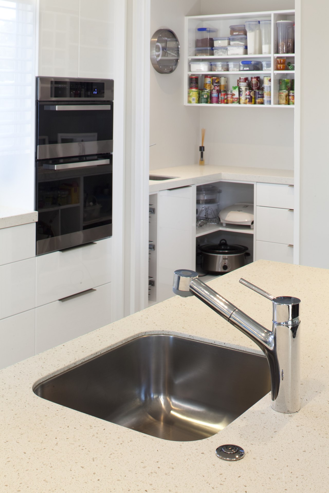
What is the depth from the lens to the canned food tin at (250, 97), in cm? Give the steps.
Opposite edges: (250, 89), (250, 104)
Real size parallel to the image plane ≈ 12.1 cm
Apparent size = 104 - 89 = 15 px
Focal length ≈ 540 px
Distance = focal length × real size / apparent size = 540 × 12.1 / 15 = 435.6 cm
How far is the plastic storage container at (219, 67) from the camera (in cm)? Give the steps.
Opposite edges: (211, 66), (228, 66)
Real size parallel to the image plane ≈ 14.2 cm
Apparent size = 228 - 211 = 17 px
Distance = focal length × real size / apparent size = 540 × 14.2 / 17 = 451.1 cm
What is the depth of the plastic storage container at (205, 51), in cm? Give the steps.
Opposite edges: (195, 51), (213, 51)
Real size parallel to the image plane ≈ 14.9 cm
Apparent size = 213 - 195 = 18 px
Distance = focal length × real size / apparent size = 540 × 14.9 / 18 = 447.0 cm
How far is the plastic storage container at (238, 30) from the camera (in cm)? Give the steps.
Opposite edges: (229, 30), (246, 30)
Real size parallel to the image plane ≈ 13.2 cm
Apparent size = 246 - 229 = 17 px
Distance = focal length × real size / apparent size = 540 × 13.2 / 17 = 419.3 cm
